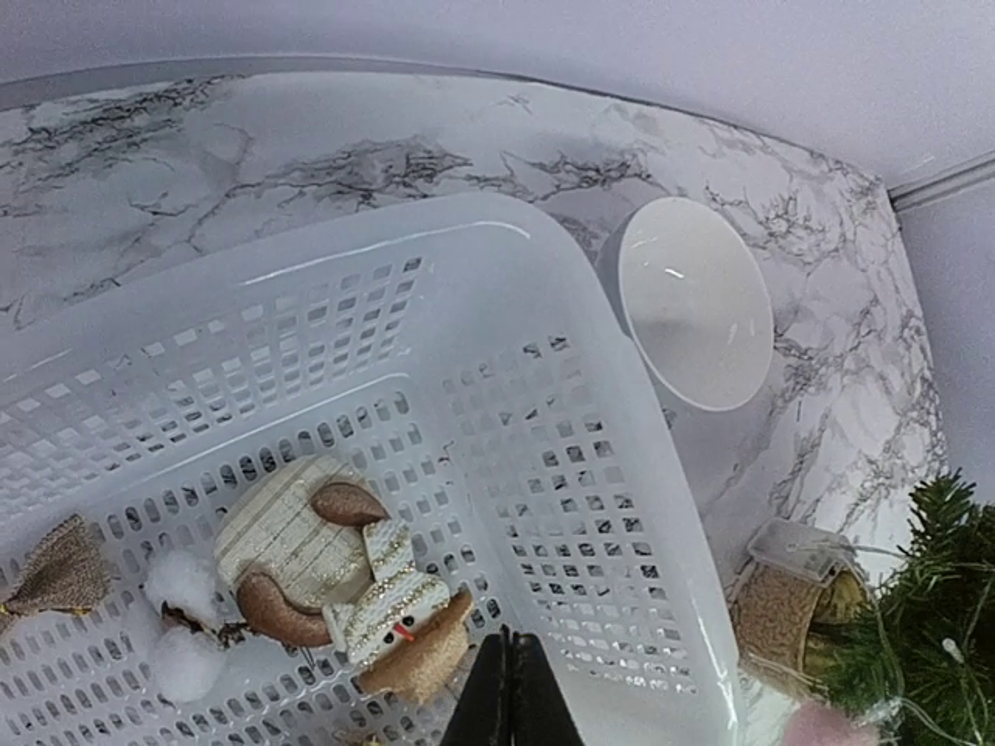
To keep clear of the beige plush snowman ornament at pixel column 316, row 563, should the operator jog the gripper to the left or right, as seen in the camera image?
Options: left | right
right

Would telling the robot to swing its gripper rightward in the camera frame send it toward it or away from it, with respect to the beige plush snowman ornament at pixel column 316, row 563?
Options: toward it | away from it
away from it

